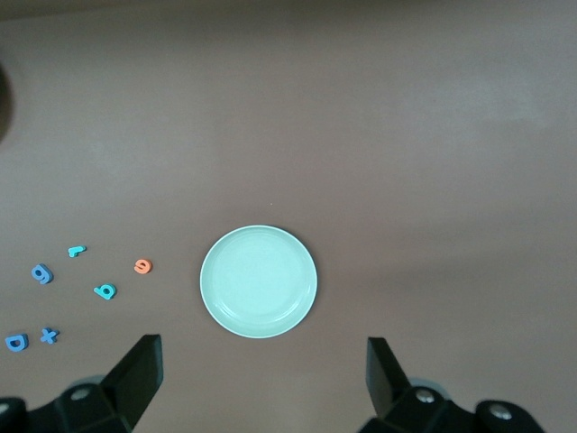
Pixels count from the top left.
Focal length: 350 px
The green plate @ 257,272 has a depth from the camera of 61.0 centimeters.
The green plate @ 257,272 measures 19.8 centimeters across.
